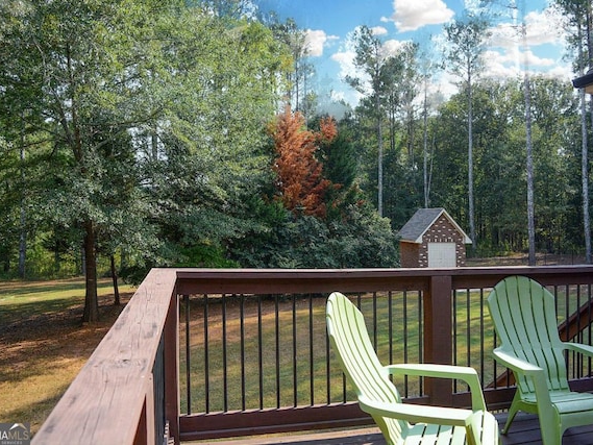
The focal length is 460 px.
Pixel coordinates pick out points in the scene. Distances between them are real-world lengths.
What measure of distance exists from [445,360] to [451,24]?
795 inches

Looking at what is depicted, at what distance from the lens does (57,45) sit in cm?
772

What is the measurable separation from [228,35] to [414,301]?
9182mm

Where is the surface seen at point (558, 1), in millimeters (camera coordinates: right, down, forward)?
(8940, -7551, 15676)

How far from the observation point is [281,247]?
1252cm

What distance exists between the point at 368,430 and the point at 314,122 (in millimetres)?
16229

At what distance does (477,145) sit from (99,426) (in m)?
24.2

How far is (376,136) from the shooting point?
2270 cm

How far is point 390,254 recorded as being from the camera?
1366 cm

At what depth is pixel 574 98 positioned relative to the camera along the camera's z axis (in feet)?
65.8

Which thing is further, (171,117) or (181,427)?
(171,117)

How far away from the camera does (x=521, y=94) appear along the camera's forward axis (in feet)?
69.3

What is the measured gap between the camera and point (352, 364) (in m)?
1.85

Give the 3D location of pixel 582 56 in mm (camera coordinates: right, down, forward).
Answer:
(9871, -5728, 15855)

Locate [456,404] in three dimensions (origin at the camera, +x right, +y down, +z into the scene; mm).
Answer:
(866, 984, 2476)

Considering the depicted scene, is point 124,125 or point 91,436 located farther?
point 124,125

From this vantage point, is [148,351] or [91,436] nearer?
[91,436]

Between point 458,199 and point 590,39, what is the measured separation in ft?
29.5

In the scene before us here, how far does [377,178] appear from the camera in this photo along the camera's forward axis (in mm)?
21917

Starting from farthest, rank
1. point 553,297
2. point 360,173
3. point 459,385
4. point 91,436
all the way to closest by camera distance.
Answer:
point 360,173 → point 459,385 → point 553,297 → point 91,436

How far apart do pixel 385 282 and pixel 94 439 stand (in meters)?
2.01

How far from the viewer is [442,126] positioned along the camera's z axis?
22.6 meters

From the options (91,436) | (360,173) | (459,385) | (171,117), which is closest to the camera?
(91,436)
